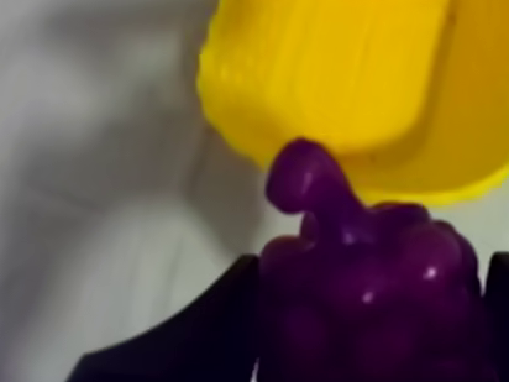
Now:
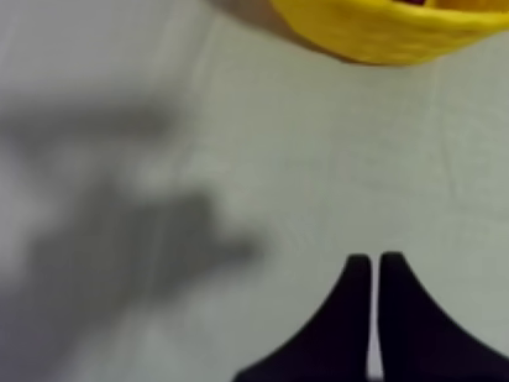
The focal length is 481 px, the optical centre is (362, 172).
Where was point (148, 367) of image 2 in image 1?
out of view
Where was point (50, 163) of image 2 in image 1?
[61, 251]
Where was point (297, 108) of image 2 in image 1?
[276, 218]
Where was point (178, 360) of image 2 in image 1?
out of view
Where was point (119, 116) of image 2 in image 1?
[118, 216]
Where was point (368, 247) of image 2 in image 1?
hidden
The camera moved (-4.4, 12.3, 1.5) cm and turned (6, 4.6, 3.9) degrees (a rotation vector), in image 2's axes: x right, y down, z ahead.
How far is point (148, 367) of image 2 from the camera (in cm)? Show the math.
Same point in image 1: out of view, so can't triangulate
Estimated depth ~ 28.6 cm
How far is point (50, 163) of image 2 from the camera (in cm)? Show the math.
Same point in image 1: (61, 251)
Lens distortion: too large to triangulate
Estimated depth ~ 29.0 cm
